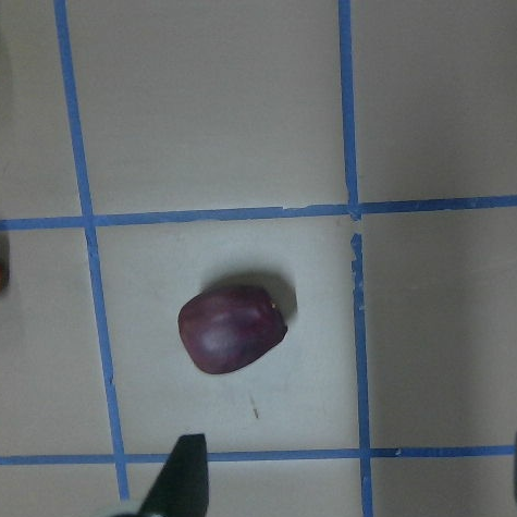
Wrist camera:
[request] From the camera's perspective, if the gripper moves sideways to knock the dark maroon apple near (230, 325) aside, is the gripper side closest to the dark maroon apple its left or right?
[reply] left
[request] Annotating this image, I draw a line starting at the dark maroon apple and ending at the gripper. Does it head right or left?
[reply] right
